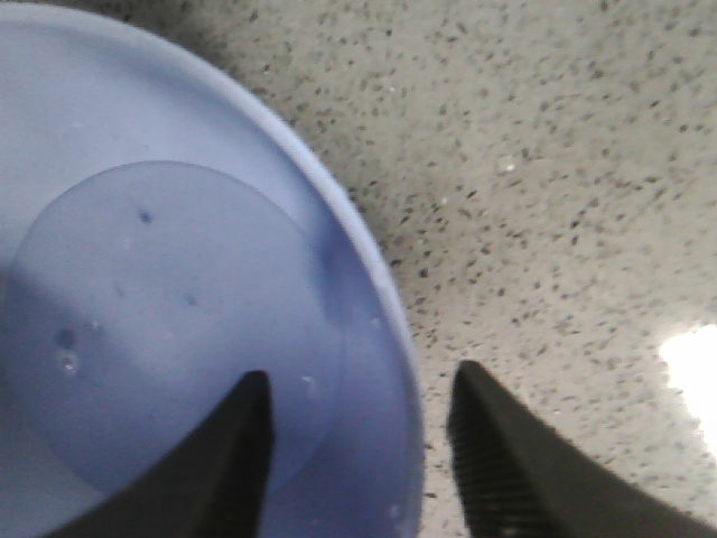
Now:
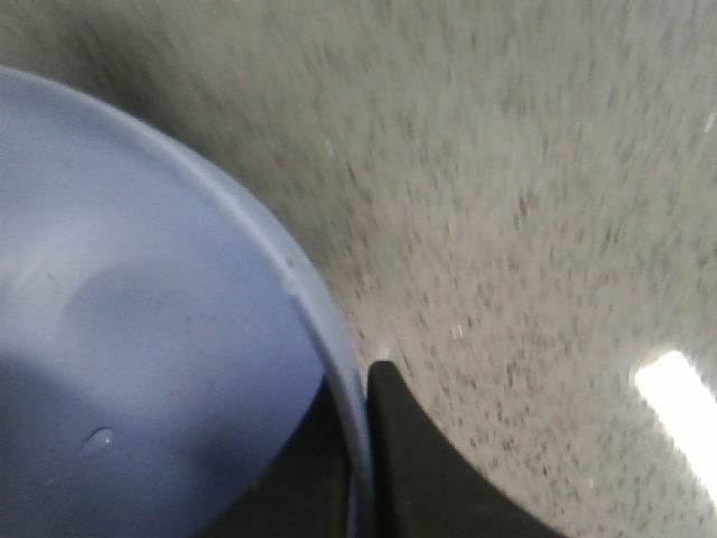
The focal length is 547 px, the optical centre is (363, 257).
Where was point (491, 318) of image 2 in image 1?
[555, 143]
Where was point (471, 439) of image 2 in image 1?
[510, 307]
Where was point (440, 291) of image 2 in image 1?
[486, 102]
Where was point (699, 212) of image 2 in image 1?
out of view
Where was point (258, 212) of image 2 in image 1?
moved
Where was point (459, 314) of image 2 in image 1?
[511, 135]
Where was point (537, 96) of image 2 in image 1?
out of view
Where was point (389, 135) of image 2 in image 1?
out of view
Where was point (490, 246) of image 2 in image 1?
[564, 37]
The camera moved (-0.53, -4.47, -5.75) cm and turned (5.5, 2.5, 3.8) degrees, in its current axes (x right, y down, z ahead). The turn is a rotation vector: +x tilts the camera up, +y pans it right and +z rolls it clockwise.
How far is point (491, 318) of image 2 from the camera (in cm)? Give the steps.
Match in image 1: (555, 143)
Lens distortion: small
Without the rotation = (555, 143) rotated by (-5.5, -2.5, -3.8) degrees = (520, 187)
Disparity in y = 187 - 318 = -131 px
Pixels from centre = 187 - 257 = -70 px
Depth = (focal length * move down - pixels from centre * move ahead) / disparity = (547 * (-4.47) - (-70) * (-5.75)) / (-131) = (-2445.09 - 402.5) / (-131) = -2847.59 / (-131) = 21.7 cm
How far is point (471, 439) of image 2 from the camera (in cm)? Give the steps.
Match in image 1: (510, 307)
Lens distortion: small
Without the rotation = (510, 307) rotated by (-5.5, -2.5, -3.8) degrees = (491, 351)
Disparity in y = 351 - 439 = -88 px
Pixels from centre = 351 - 257 = 94 px
Depth = (focal length * move down - pixels from centre * move ahead) / disparity = (547 * (-4.47) - 94 * (-5.75)) / (-88) = (-2445.09 - (-540.5)) / (-88) = -1904.59 / (-88) = 21.6 cm
